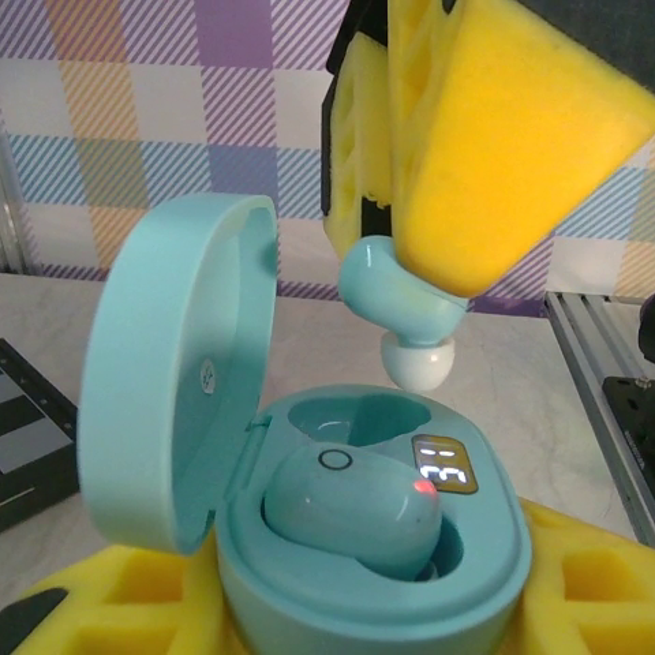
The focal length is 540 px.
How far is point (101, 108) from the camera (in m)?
0.656
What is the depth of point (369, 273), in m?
0.081
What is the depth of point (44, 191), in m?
0.713
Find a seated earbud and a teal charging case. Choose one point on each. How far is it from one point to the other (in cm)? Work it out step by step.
Seated earbud: at (339, 498), depth ≈ 6.0 cm
Teal charging case: at (202, 444), depth ≈ 7.8 cm
Gap across the image ≈ 2.1 cm
Depth gap = 7.8 - 6.0 = 1.8 cm
Total distance = sqrt(gap across the image^2 + depth gap^2) = sqrt(2.1^2 + 1.8^2) = 2.8 cm
